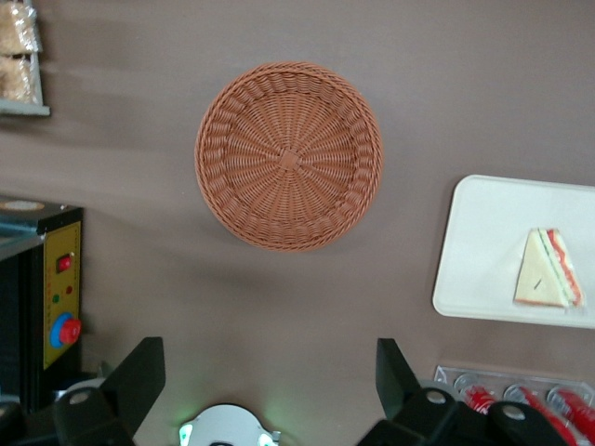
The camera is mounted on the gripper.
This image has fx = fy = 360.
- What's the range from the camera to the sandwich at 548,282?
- 60.3 cm
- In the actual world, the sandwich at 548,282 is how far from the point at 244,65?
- 62.0 cm
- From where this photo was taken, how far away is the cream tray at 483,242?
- 65.4 cm
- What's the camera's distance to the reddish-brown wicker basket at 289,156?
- 60.0 cm
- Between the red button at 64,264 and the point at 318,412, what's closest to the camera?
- The red button at 64,264
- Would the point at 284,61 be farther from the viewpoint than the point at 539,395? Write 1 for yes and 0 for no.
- 0
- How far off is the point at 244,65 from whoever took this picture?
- 58.0 cm
